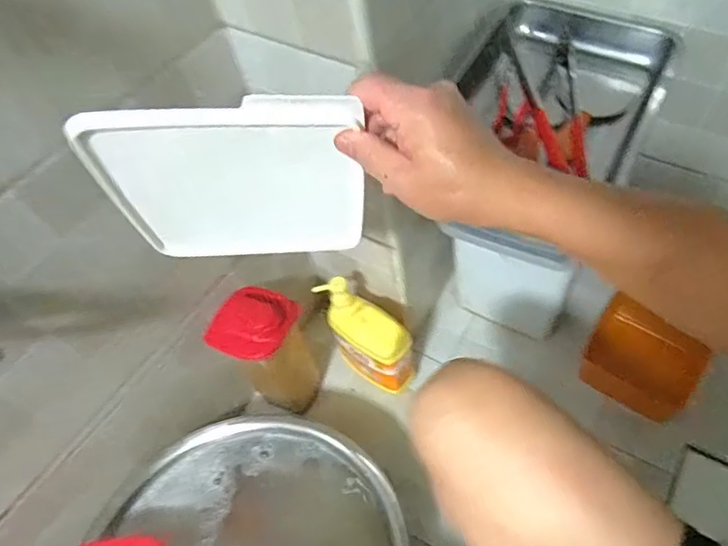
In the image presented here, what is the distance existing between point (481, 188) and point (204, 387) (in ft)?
2.277

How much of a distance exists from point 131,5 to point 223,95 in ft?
0.423

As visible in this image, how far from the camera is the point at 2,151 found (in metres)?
0.510

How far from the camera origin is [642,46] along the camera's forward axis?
733 mm

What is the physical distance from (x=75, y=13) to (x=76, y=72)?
0.166 feet

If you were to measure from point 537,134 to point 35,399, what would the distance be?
0.710 meters

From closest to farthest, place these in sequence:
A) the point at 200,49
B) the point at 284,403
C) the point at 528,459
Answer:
1. the point at 528,459
2. the point at 200,49
3. the point at 284,403

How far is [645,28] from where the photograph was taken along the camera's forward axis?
0.721 m

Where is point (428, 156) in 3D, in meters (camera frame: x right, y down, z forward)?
(0.045, -0.075, 0.345)

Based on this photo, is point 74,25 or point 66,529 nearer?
point 74,25

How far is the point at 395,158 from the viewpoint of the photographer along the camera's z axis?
0.360 m

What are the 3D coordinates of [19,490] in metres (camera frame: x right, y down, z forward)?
(-0.420, 0.274, 0.694)

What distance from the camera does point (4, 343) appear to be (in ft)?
1.989

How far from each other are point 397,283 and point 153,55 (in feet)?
1.575

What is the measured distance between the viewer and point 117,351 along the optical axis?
74.9 cm

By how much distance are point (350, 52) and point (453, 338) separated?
618 millimetres

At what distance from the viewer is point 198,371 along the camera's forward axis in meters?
0.869

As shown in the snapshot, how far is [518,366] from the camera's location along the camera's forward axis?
3.260 feet

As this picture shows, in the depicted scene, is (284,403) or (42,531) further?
(284,403)

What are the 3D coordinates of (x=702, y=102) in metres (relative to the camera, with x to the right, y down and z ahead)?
(0.494, -0.247, 0.724)

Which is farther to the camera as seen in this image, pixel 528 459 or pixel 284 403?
pixel 284 403

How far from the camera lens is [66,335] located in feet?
2.199

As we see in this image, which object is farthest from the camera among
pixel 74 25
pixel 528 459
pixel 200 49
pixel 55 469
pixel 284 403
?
pixel 284 403
